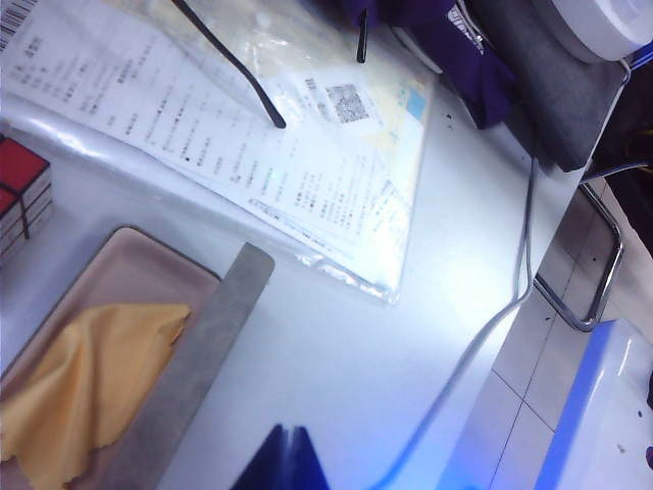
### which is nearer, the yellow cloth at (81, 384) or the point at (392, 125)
The yellow cloth at (81, 384).

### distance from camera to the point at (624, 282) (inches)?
67 in.

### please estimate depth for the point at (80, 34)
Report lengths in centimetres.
26 cm.

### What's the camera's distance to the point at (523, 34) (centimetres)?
40 cm.

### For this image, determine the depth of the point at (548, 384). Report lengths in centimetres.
135 cm.

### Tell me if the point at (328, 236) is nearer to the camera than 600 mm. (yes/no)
Yes.

